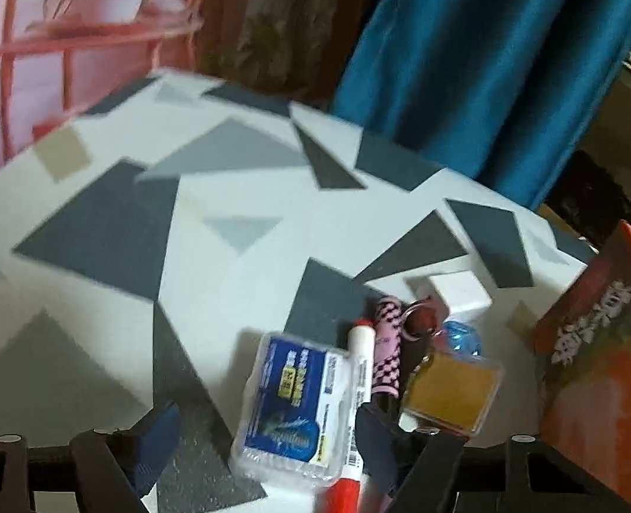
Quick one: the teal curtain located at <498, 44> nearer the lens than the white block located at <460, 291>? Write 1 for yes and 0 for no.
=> 0
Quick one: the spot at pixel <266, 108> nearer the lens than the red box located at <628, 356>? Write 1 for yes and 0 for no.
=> 0
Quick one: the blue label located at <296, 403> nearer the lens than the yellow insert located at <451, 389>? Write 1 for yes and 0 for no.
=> 1
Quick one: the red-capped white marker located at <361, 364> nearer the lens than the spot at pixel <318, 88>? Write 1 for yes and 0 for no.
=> 1
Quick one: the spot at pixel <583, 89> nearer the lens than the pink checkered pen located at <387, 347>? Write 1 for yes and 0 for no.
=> 0
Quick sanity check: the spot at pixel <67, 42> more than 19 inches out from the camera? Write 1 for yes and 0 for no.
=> 1
